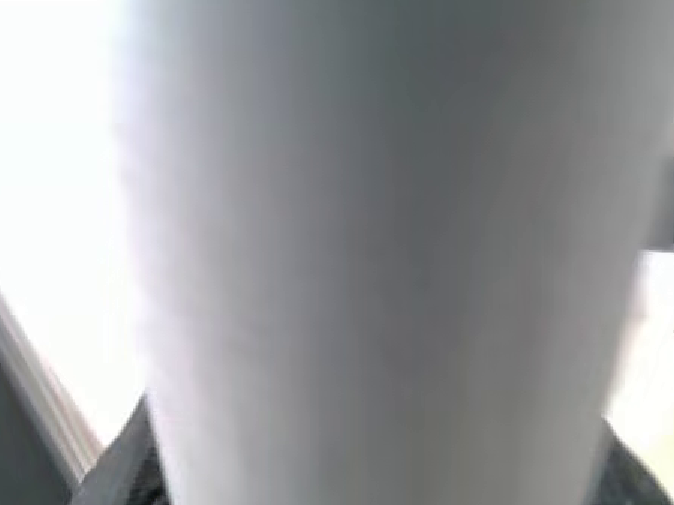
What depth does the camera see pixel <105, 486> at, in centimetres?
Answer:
Approx. 6.2 cm
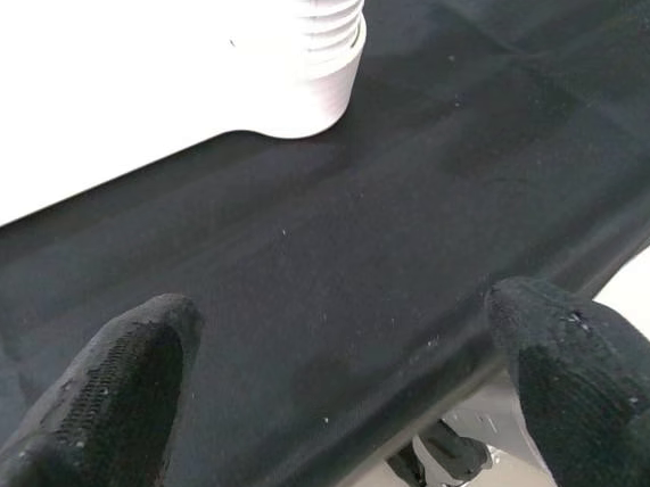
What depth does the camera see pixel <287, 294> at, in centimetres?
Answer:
Approx. 20.7 cm
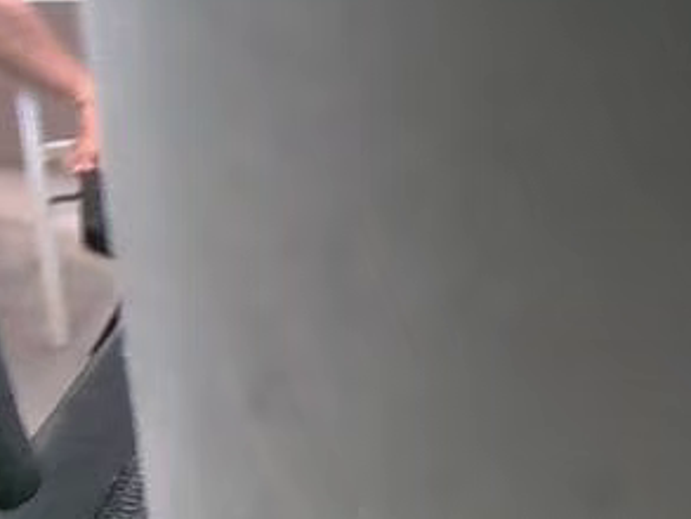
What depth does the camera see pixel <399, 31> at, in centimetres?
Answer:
Approx. 4.3 cm
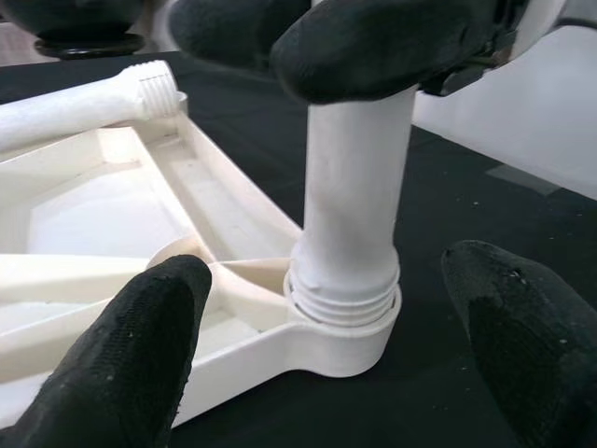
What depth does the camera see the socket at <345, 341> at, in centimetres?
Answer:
Approx. 18.2 cm
